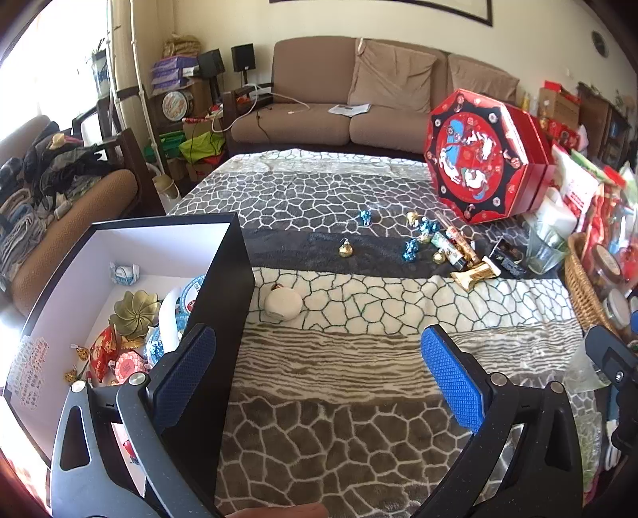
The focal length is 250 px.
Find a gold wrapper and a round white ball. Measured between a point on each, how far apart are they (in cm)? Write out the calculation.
Gold wrapper: pixel (474, 274), depth ≈ 31.8 cm
Round white ball: pixel (283, 305), depth ≈ 29.7 cm
Offset in the image plane ≈ 28.2 cm
Depth offset = 31.8 - 29.7 = 2.1 cm
Distance = sqrt(offset in the image plane^2 + depth offset^2) = sqrt(28.2^2 + 2.1^2) = 28.3 cm
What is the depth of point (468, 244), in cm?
39.5
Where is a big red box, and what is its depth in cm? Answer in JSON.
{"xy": [486, 159], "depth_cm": 33.3}
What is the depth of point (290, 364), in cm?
25.4
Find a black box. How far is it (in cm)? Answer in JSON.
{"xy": [223, 318], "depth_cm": 22.4}
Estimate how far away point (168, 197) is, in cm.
112.9
